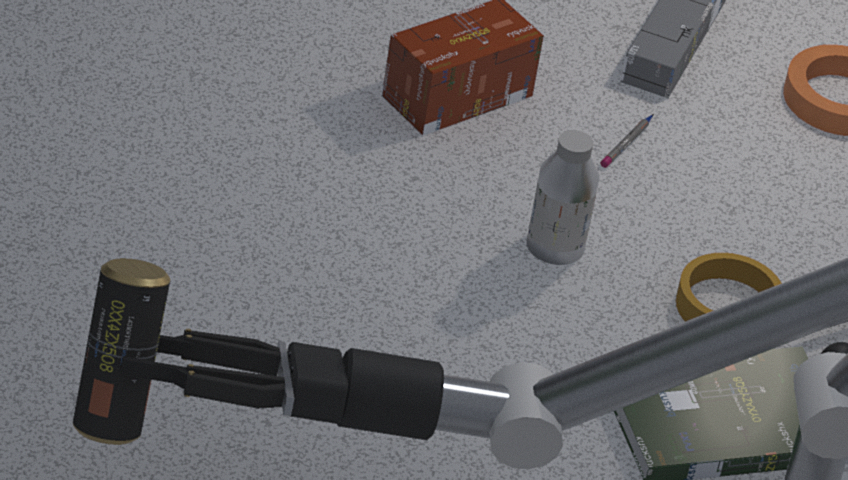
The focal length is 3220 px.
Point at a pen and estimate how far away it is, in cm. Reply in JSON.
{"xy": [625, 142], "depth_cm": 293.6}
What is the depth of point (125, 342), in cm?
240.1
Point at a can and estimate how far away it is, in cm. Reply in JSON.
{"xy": [116, 338], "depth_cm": 240.1}
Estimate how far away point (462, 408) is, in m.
2.449
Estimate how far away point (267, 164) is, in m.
2.861
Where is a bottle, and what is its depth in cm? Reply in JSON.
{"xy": [564, 201], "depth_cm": 275.9}
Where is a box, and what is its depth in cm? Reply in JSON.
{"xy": [462, 65], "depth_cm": 289.1}
